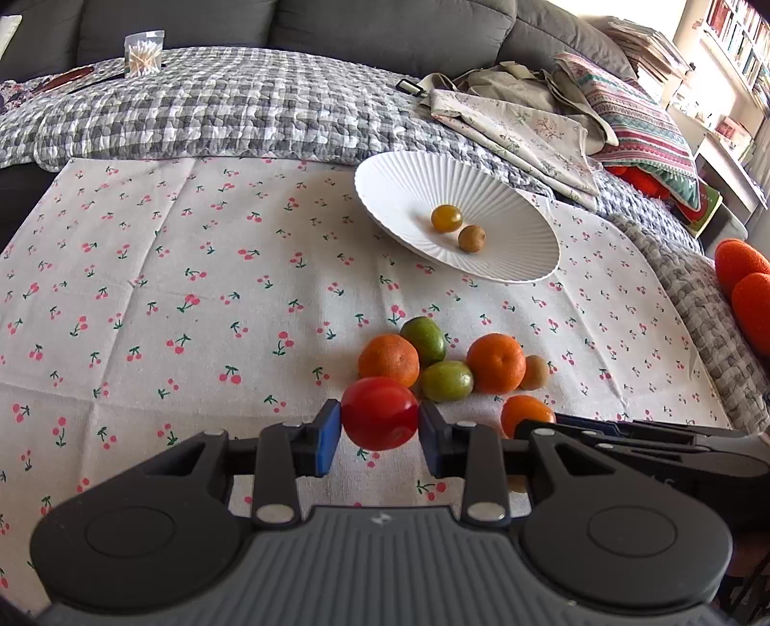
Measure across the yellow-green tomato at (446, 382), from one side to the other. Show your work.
Actual size ≈ 2.6 cm
Edges: (445, 361), (448, 401)
Apparent size = √((448 − 445)² + (401 − 361)²) = 40 px
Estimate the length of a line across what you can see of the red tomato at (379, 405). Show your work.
Actual size ≈ 3.2 cm
Edges: (379, 376), (379, 450)
Apparent size = 450 − 376 = 74 px
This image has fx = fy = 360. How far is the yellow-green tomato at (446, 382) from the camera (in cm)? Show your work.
Depth = focal length × actual size / apparent size = 360 × 2.6 / 40 = 23.4 cm
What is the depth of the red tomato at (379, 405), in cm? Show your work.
Depth = focal length × actual size / apparent size = 360 × 3.2 / 74 = 15.6 cm
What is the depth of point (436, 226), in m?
0.345
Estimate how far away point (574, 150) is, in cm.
53.6
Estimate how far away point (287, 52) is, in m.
0.621
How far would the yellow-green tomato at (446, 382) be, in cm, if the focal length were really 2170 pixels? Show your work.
Depth = focal length × actual size / apparent size = 2170 × 2.6 / 40 = 141.1 cm
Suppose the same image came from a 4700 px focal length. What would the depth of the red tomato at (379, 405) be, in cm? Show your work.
Depth = focal length × actual size / apparent size = 4700 × 3.2 / 74 = 203.2 cm
